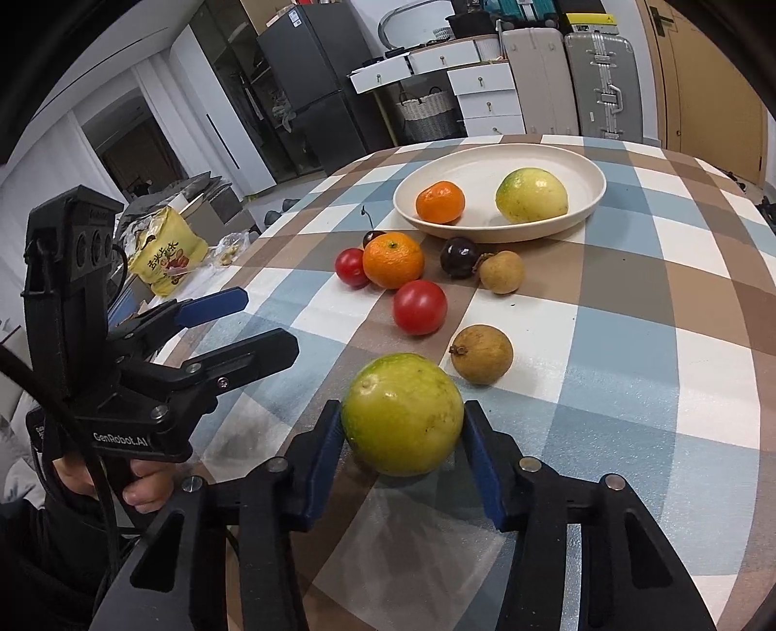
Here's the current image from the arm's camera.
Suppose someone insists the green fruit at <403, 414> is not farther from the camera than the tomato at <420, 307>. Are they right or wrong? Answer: right
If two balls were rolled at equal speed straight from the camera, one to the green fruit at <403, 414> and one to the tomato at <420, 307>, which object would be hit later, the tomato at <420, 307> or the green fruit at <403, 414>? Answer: the tomato
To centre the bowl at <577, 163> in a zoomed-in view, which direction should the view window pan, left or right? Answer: right
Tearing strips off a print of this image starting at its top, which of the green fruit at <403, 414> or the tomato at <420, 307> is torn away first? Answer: the tomato
